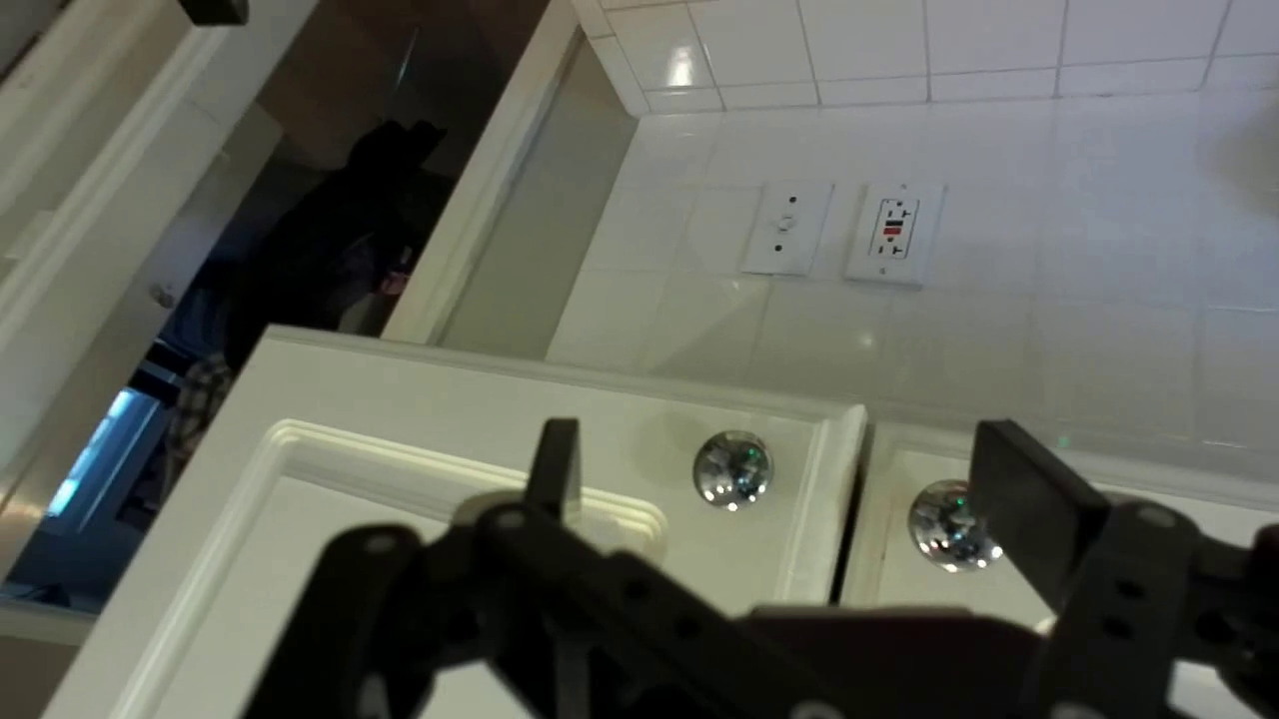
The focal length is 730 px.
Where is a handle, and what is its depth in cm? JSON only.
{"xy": [734, 470], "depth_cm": 27.6}
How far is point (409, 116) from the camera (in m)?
2.651
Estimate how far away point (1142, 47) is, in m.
0.643
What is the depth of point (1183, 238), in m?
0.609
